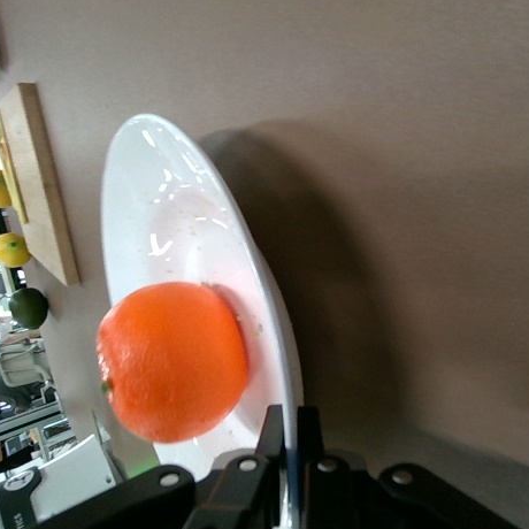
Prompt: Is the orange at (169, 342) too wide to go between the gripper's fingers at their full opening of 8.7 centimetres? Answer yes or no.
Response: no

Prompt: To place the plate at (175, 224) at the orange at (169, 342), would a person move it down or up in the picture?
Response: down

